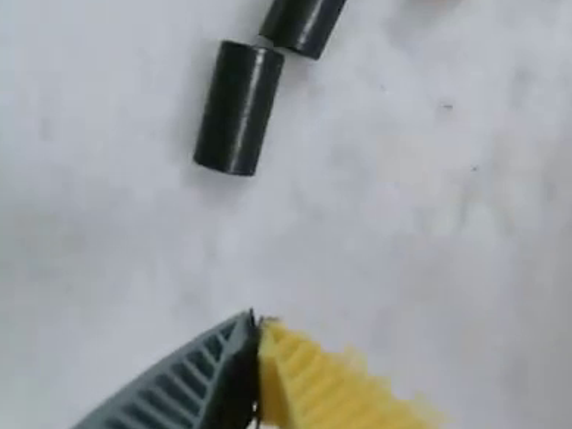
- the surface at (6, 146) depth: 7.7 inches
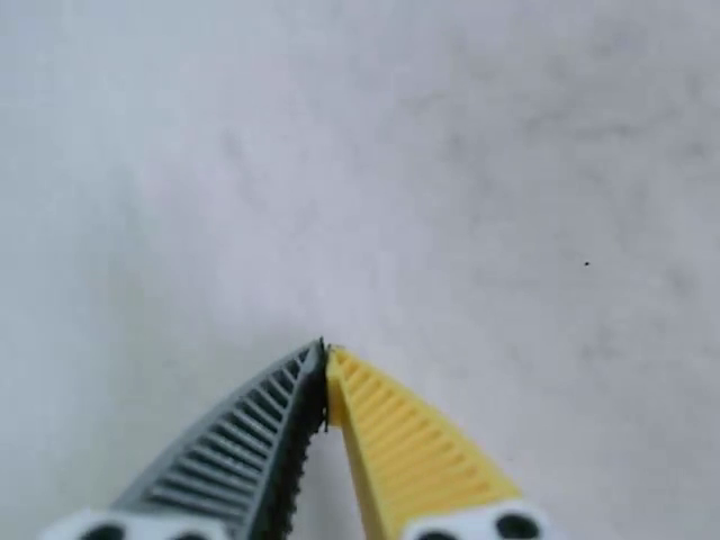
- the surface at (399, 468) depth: 3.5 inches
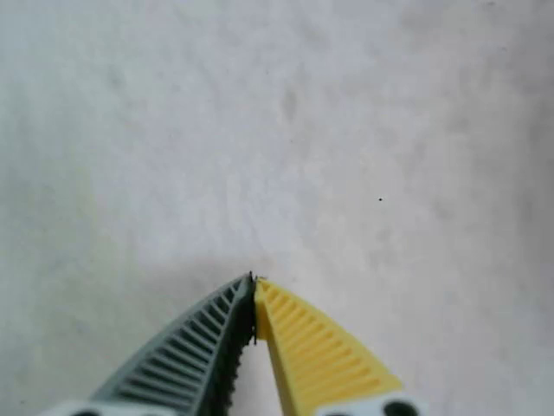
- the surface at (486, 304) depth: 5.3 inches
